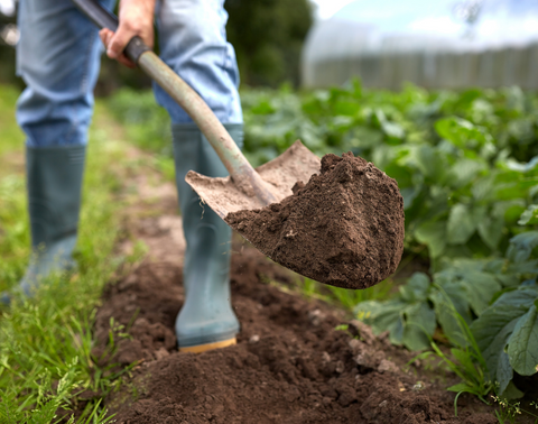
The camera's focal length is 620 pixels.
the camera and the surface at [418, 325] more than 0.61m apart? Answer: yes
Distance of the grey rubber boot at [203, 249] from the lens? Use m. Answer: 0.983
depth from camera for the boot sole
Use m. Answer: 0.948
